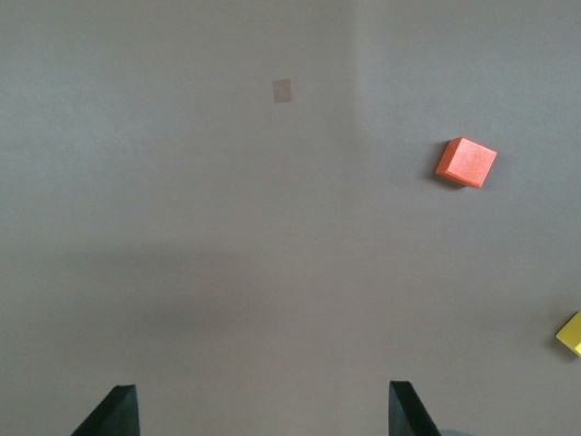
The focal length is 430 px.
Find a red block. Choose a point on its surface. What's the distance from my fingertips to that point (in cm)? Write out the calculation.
Where the fingertips would meet: pixel (266, 391), depth ≈ 16.4 cm
Red block: pixel (466, 162), depth ≈ 52.4 cm
Ahead = object depth − fingertip depth = 52.4 − 16.4 = 36.0 cm
Right of the fingertips ≈ 22.5 cm
Down from the fingertips ≈ -14.6 cm
Straight-line distance = √(ahead² + right² + down²) = √(36.0² + 22.5² + (-14.6)²) = 44.9 cm
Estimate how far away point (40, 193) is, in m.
0.599
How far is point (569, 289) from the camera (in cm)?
58.5
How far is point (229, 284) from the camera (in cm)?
60.5
